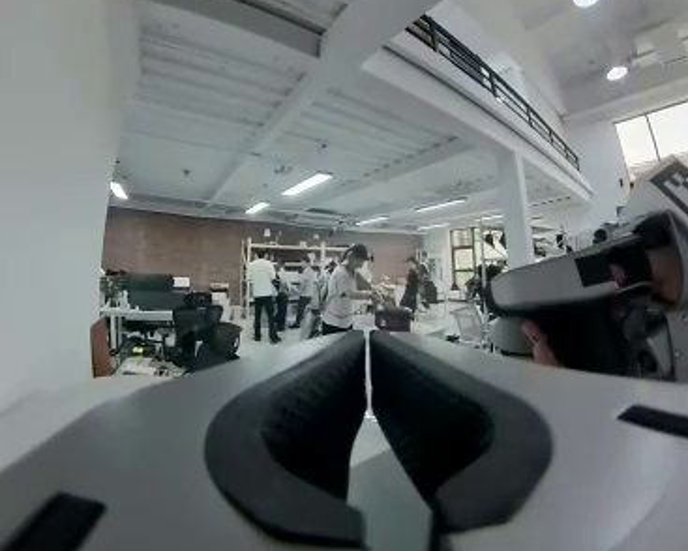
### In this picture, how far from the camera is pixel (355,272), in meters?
Approx. 2.877 m.

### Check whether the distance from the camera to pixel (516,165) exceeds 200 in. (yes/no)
No.

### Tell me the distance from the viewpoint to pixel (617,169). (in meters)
Approx. 4.646 m.

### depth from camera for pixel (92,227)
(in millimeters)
Approx. 1334 mm.

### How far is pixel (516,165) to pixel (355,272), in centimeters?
Approx. 214.2 cm.

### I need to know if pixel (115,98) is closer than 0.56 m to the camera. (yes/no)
No.

